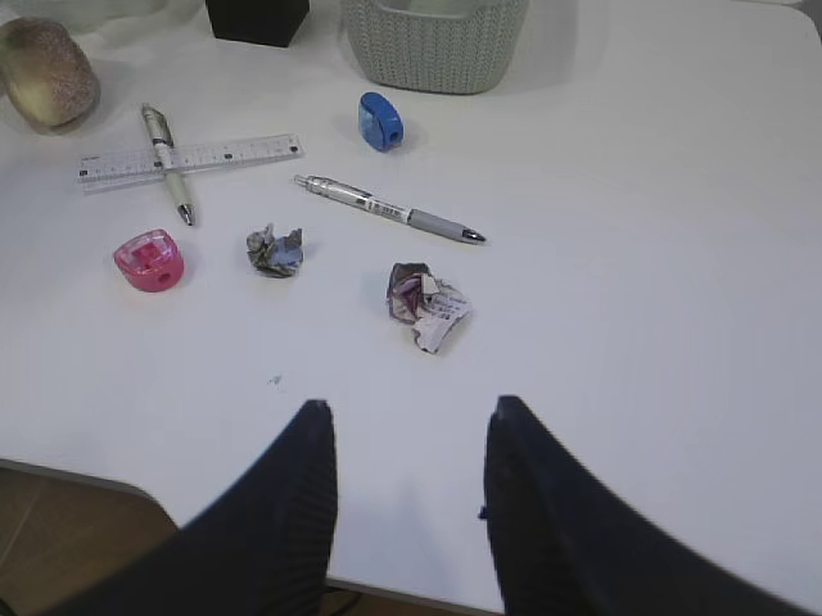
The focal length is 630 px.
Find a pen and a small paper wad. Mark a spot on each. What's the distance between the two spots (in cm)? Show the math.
Pen: at (343, 193), depth ≈ 45.5 cm
Small paper wad: at (424, 302), depth ≈ 38.9 cm
Difference in the image plane ≈ 9.6 cm
Depth difference = 45.5 - 38.9 = 6.6 cm
Distance = √(difference in the image plane² + depth difference²) = √(9.6² + 6.6²) = 11.6 cm
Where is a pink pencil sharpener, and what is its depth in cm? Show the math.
Pixel: (149, 259)
Edge pixels: (137, 237), (163, 289)
Apparent span = √((163 - 137)² + (289 - 237)²) = 58 px
Physical span ≈ 3.9 cm
Distance from the camera = focal length × physical span / apparent span = 630 × 3.9 / 58 = 42.4 cm
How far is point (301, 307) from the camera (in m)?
0.404
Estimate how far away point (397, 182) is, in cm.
47.4
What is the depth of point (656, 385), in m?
0.370
